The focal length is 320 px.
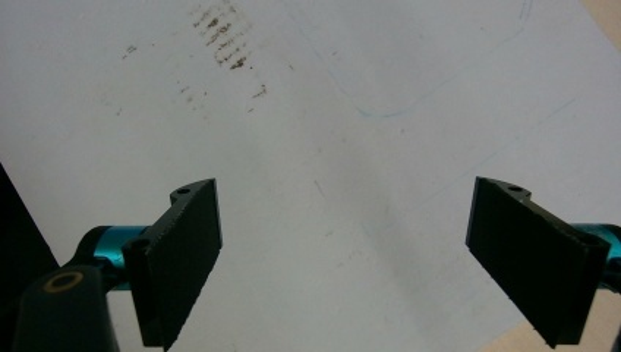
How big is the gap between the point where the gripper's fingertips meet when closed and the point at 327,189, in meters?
0.161

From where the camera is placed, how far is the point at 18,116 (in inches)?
11.74

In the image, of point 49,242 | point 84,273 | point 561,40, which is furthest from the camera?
point 49,242

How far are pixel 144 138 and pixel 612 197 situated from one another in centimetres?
39.9

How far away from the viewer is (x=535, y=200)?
26.0 cm

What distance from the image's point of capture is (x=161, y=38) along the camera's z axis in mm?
290

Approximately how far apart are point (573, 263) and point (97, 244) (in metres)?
0.104

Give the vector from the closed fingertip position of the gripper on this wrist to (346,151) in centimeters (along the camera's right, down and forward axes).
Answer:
(2.2, -2.7, 16.0)

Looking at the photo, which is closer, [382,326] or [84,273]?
[84,273]

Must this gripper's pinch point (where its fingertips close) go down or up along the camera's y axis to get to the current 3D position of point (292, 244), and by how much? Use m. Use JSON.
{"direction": "down", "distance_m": 0.052}

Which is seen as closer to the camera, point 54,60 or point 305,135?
point 305,135

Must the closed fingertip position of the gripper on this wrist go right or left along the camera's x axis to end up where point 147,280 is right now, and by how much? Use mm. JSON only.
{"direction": "left", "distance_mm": 42}

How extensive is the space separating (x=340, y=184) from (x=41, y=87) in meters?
0.294

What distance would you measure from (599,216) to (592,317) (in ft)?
0.274

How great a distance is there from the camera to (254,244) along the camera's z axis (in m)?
0.276

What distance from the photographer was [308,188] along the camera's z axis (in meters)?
0.274

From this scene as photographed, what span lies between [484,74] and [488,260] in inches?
8.89

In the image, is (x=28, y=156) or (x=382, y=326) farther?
(x=28, y=156)

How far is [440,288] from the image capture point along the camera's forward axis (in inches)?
10.34

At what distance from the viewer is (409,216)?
0.875ft

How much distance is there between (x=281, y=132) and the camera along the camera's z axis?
278 mm

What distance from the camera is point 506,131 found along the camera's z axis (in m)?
0.264

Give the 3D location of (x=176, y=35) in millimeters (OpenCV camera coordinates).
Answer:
(-122, -127, 289)

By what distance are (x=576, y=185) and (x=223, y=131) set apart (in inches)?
11.76

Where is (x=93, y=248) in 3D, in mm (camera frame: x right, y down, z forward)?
(-51, 17, 74)

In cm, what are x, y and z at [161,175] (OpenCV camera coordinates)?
(-13.3, 0.0, 28.4)

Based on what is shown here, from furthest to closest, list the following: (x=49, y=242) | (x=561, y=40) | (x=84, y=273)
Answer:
(x=49, y=242) > (x=561, y=40) > (x=84, y=273)
